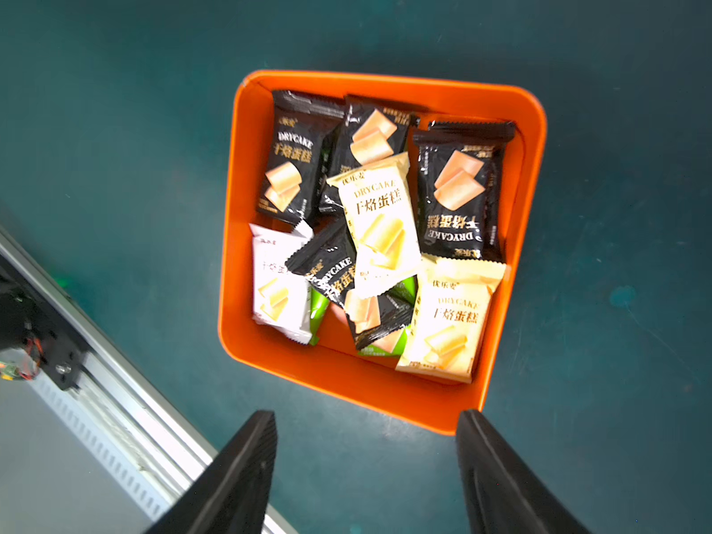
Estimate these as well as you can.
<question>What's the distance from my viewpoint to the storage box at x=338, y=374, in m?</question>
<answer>~0.223m</answer>
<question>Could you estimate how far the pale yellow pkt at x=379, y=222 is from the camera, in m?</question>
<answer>~0.187m</answer>
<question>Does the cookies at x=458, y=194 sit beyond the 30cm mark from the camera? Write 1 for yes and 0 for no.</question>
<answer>0</answer>
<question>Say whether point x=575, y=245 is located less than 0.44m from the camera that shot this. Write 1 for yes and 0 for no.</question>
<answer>1</answer>
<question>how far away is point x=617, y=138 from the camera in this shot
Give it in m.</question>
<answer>~0.190m</answer>
